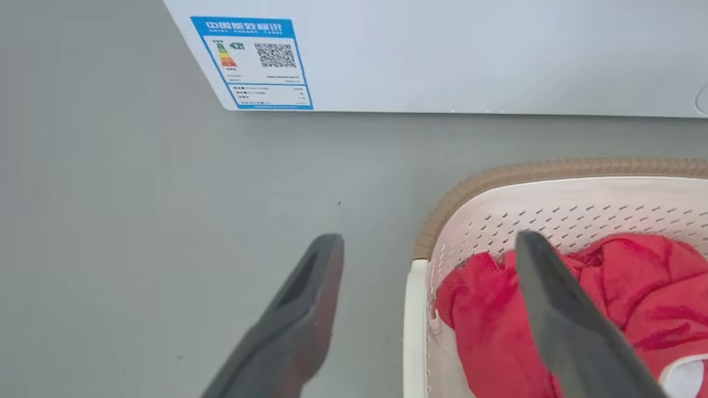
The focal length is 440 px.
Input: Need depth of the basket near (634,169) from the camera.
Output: About 26.2 centimeters.
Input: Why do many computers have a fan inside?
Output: The fan moves air over the parts to keep them from overheating.
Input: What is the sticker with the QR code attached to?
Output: It is on the white appliance at the top of the photo.
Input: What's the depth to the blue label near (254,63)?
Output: Looks like 39.1 centimeters.
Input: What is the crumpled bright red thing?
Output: It is a piece of red fabric, possibly clothing.
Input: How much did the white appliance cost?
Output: I can't tell from the photo.
